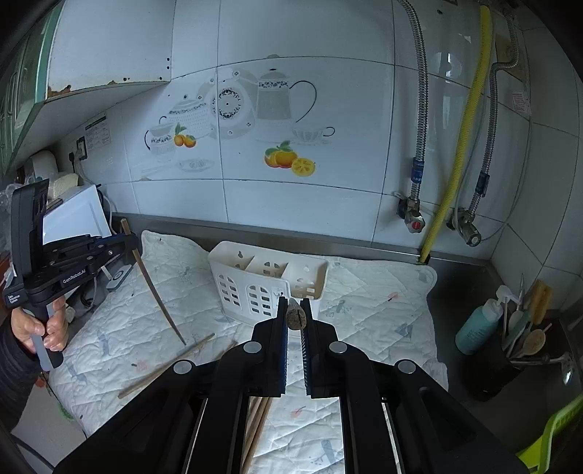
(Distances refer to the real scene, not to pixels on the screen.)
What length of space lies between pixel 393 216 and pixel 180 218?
51.7 centimetres

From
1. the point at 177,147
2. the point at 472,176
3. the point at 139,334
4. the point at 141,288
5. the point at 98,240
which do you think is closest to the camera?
the point at 98,240

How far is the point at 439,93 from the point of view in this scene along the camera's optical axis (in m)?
0.26

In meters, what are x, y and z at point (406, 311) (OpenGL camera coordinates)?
(0.253, -0.140, -0.432)

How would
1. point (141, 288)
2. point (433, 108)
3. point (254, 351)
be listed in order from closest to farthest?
point (254, 351), point (433, 108), point (141, 288)

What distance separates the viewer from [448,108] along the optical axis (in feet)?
0.88

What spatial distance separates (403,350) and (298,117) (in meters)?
0.47

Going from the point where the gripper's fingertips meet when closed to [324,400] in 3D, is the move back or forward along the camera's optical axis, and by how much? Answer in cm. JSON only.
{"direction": "forward", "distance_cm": 16.1}

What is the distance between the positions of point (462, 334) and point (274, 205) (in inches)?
19.43

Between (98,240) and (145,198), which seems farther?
(145,198)

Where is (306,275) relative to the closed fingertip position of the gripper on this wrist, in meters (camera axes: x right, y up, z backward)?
(0.026, -0.011, -0.251)

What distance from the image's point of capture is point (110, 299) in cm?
43.1

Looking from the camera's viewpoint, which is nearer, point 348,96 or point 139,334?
point 348,96

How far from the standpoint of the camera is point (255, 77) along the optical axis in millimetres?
325

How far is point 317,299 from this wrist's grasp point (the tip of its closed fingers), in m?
0.21

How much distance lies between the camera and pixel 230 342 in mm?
378

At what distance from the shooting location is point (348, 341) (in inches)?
15.11

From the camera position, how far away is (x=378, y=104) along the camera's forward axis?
1.011 ft

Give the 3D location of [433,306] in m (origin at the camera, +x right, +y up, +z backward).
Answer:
(0.339, -0.140, -0.445)

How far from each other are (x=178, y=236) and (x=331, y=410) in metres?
0.53

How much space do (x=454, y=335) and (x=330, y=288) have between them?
316mm

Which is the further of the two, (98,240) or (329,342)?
(98,240)

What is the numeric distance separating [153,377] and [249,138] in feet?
1.59

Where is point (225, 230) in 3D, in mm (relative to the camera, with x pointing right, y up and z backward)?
(-151, 41, -505)

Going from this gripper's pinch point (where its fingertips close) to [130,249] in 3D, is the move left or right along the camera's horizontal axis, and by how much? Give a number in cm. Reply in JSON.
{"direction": "left", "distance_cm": 18.3}

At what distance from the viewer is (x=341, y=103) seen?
324 mm

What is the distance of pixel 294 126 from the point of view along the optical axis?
368 millimetres
